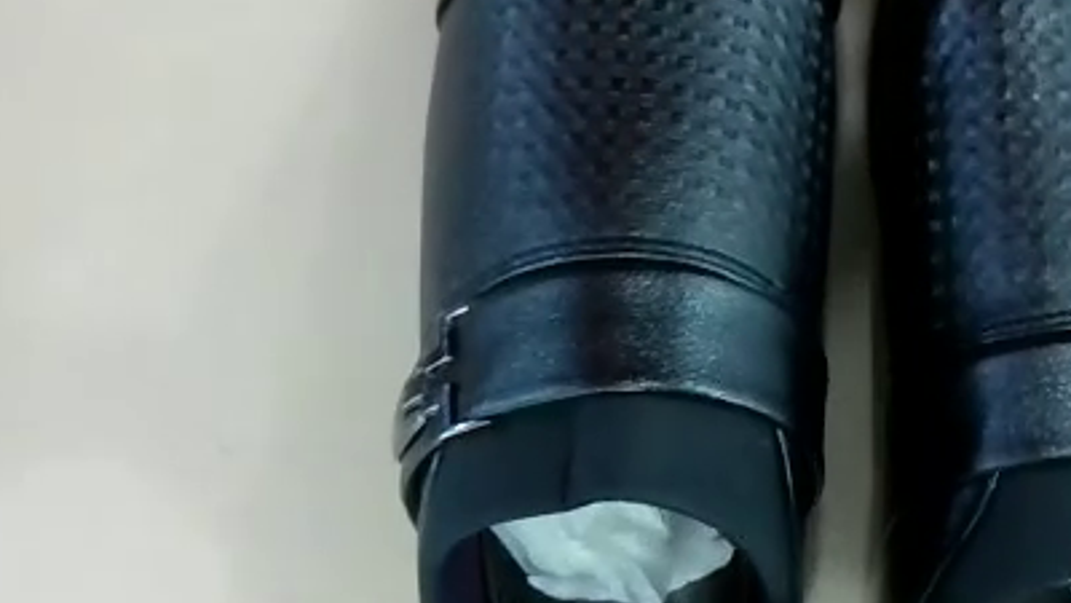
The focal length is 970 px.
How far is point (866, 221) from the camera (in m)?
0.227
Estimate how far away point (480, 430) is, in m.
0.155
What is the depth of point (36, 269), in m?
0.236
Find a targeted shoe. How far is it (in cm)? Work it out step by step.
Location: (627, 138)
Endpoints: (422, 340), (823, 353)
Apparent span = √((823 - 422)² + (353 - 340)²) = 401 px
Actual span ≈ 7.2 cm
Depth = focal length · actual span / apparent span = 970 · 7.2 / 401 = 17.4 cm
